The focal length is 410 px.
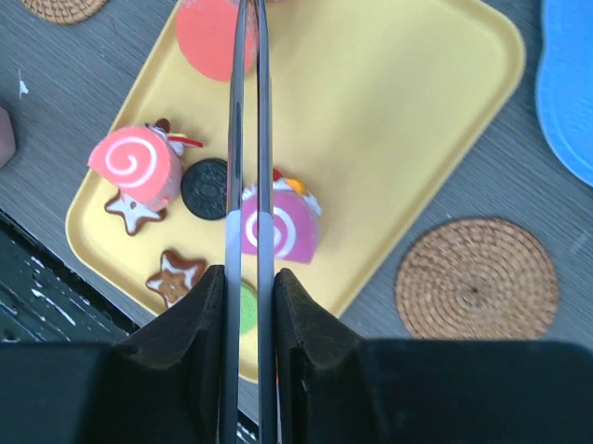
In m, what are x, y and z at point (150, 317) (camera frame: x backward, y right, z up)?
(-0.328, -0.123, -0.081)

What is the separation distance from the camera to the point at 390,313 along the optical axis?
1.012 ft

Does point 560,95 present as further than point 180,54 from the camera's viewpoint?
No

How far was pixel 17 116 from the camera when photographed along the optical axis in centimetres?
31.3

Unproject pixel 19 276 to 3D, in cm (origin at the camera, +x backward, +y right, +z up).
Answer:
(-33.4, -24.6, -4.9)

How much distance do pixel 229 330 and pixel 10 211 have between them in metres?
0.314

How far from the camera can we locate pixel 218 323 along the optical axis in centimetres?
10.2

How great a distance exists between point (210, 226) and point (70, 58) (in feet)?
0.567

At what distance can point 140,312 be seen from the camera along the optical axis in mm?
328

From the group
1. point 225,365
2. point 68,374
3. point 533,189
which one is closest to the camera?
point 68,374

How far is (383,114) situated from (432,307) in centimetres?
14.2

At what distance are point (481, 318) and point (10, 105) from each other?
403 mm

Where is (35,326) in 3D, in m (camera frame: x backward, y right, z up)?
(-0.339, -0.235, -0.095)

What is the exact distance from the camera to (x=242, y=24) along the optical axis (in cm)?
15.3

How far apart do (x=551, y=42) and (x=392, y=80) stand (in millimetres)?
93

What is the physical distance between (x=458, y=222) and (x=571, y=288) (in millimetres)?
89

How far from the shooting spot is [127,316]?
0.333 metres

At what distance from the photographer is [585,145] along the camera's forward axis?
0.886ft

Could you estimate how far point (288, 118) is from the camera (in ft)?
0.957

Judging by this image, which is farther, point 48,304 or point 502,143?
point 48,304

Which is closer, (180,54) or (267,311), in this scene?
(267,311)

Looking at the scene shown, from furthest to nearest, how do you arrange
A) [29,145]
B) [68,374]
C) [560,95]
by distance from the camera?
[29,145] > [560,95] > [68,374]

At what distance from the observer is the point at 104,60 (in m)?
0.299
